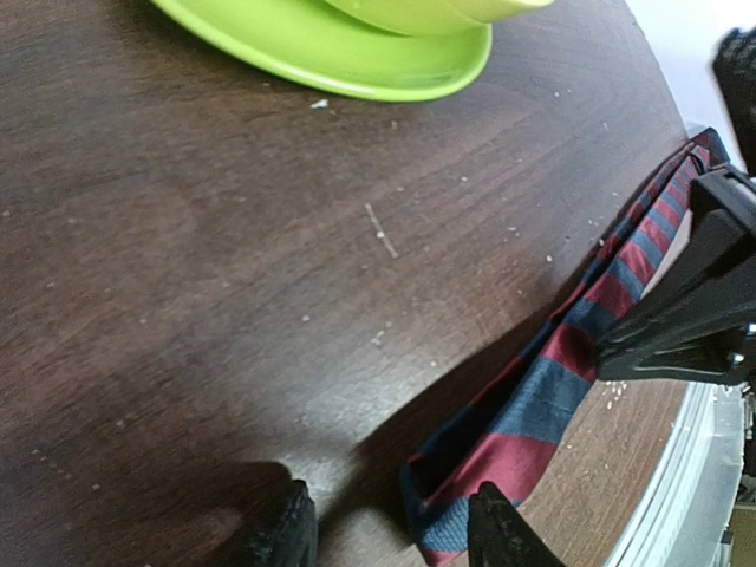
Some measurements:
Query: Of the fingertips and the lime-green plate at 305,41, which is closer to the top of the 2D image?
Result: the lime-green plate at 305,41
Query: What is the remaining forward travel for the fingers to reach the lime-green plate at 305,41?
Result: 6.2 centimetres
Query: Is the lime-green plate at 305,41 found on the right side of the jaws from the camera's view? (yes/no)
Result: no
